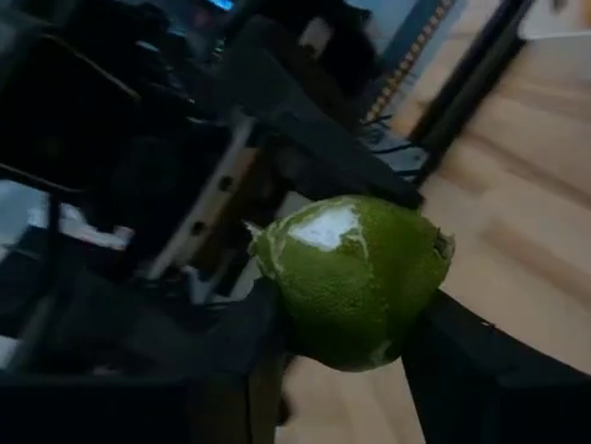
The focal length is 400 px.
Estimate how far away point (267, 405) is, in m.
0.08
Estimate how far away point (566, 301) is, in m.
0.31
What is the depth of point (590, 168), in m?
0.34
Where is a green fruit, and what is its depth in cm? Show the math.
Position in the image: (353, 254)
Edge pixels: (334, 199), (394, 359)
Apparent size = sqrt((394 - 334)^2 + (359 - 199)^2) = 171 px
Real size: about 3.9 cm
Distance from the camera = focal length * real size / apparent size = 400 * 3.9 / 171 = 9.1 cm
